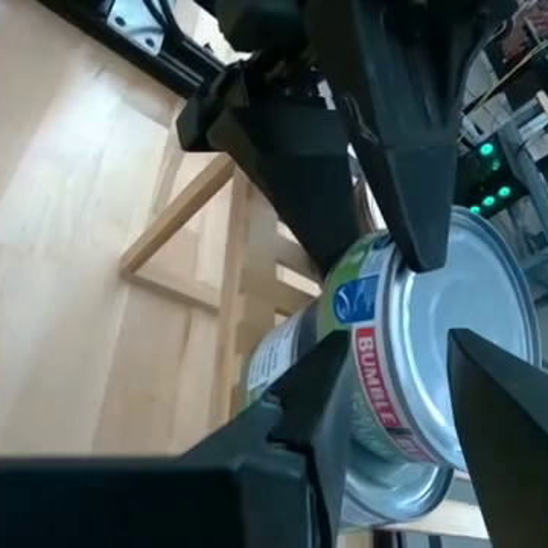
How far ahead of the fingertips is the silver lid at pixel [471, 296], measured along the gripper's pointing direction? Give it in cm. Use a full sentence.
Looking down the gripper's axis, the fingertips are behind the silver lid at pixel [471, 296] by 4.7 centimetres.
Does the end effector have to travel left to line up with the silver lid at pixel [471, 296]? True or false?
False.
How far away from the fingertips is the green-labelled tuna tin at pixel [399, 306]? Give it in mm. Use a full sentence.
The green-labelled tuna tin at pixel [399, 306] sits 29 millimetres from the gripper's fingertips.
